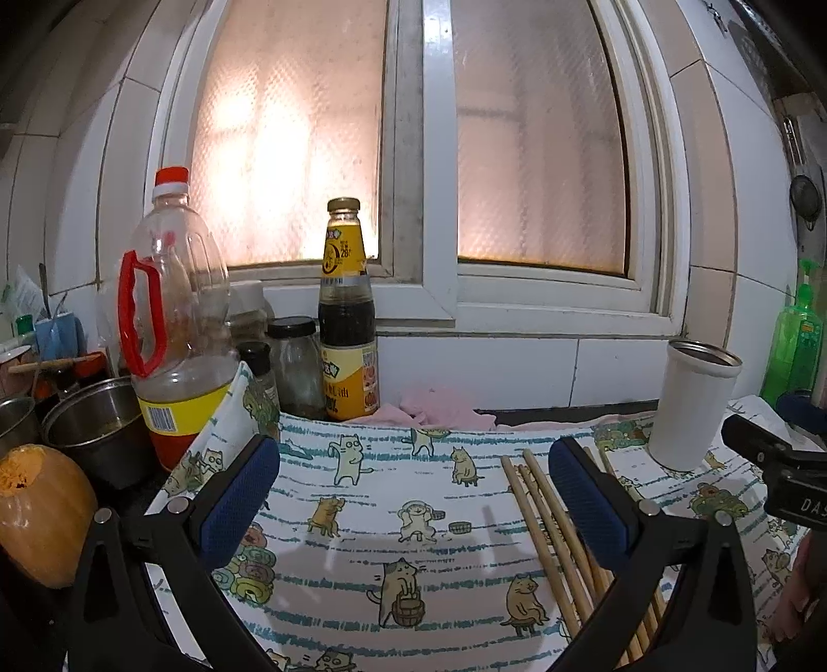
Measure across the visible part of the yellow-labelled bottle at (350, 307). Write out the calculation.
True size ≈ 5.4 cm
Opposite edges: (318, 310), (373, 306)
Apparent size = √((373 − 318)² + (310 − 306)²) = 55 px
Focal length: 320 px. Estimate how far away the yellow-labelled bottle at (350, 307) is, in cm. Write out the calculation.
Depth = focal length × true size / apparent size = 320 × 5.4 / 55 = 31.4 cm
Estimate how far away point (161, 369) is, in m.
0.176
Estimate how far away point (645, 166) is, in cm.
33.3
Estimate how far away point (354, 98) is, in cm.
30.9
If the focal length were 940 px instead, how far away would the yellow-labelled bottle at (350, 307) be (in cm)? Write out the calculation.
Depth = focal length × true size / apparent size = 940 × 5.4 / 55 = 92.3 cm
